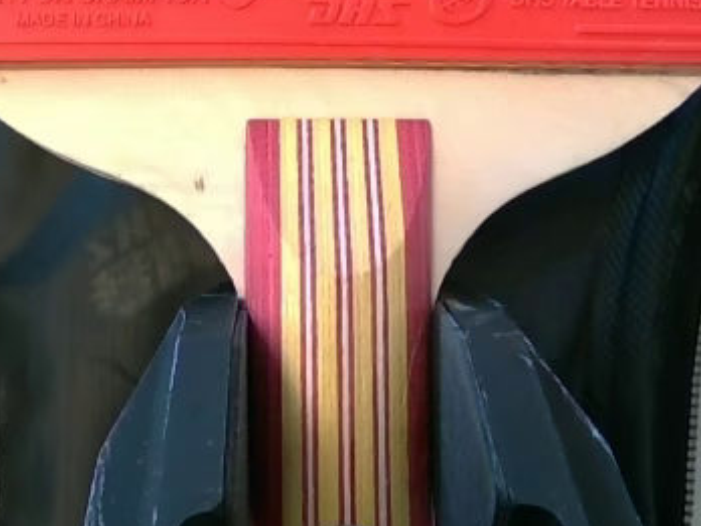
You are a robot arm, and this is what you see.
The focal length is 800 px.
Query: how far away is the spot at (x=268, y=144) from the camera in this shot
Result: 108 millimeters
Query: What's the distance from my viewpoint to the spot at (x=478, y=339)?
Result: 104 millimeters
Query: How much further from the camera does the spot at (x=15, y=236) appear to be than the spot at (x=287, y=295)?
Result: 28 millimeters
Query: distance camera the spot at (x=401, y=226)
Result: 108 millimeters
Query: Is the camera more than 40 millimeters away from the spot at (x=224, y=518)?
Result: yes
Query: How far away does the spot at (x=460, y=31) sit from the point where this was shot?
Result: 109 millimeters
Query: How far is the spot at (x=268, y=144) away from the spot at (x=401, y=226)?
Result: 21 millimeters
